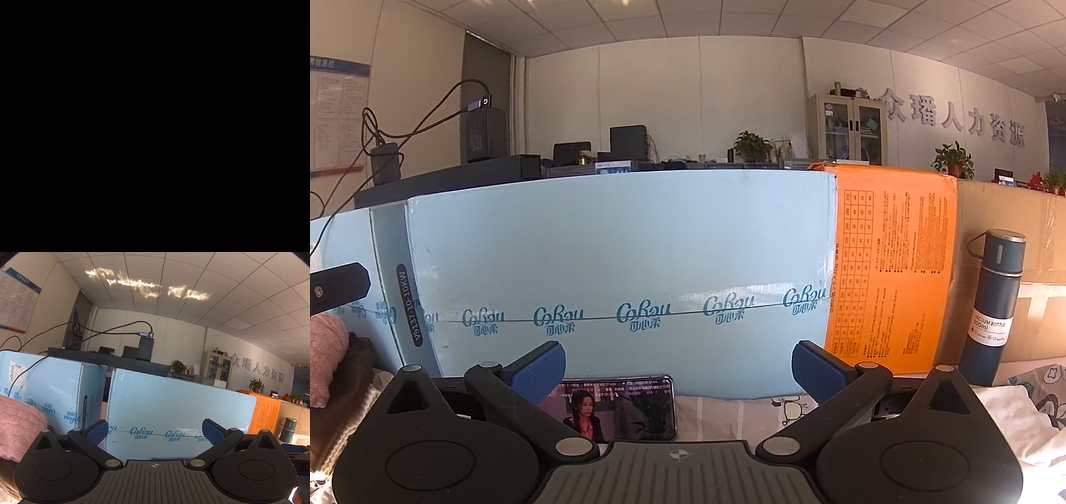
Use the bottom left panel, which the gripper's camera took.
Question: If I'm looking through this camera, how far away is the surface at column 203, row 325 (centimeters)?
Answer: 386.6

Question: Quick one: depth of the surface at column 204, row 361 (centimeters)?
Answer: 381.8

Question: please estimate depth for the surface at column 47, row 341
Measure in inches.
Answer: 84.0

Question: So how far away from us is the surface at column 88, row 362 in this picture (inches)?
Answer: 14.9

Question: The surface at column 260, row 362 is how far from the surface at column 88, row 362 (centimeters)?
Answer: 530.6

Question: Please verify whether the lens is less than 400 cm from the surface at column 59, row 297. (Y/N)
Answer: Y

